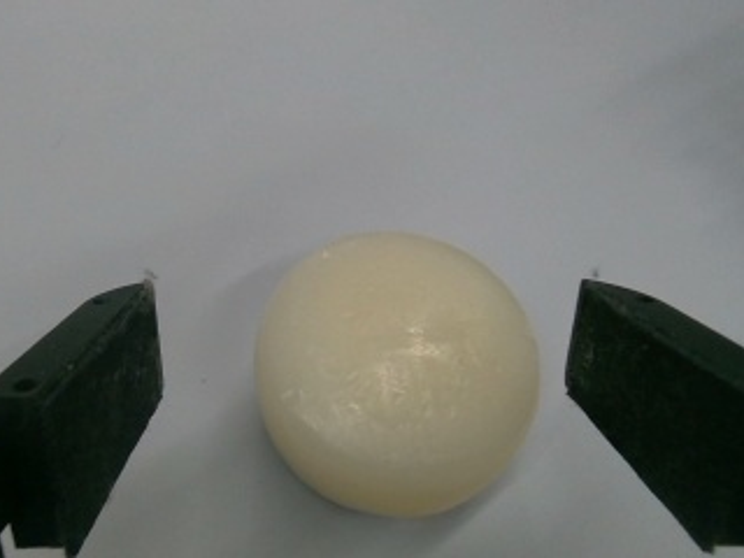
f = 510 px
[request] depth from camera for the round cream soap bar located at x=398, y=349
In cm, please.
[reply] 10.9
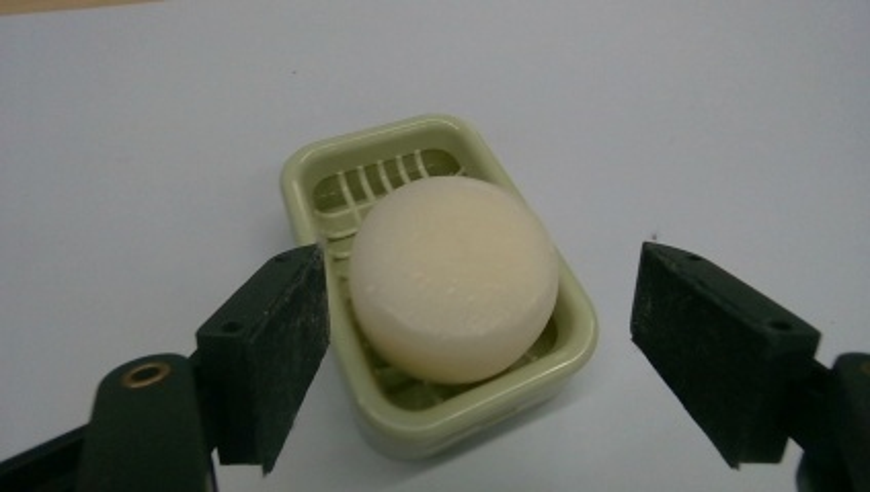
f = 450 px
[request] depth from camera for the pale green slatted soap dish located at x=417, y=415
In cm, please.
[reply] 12.8
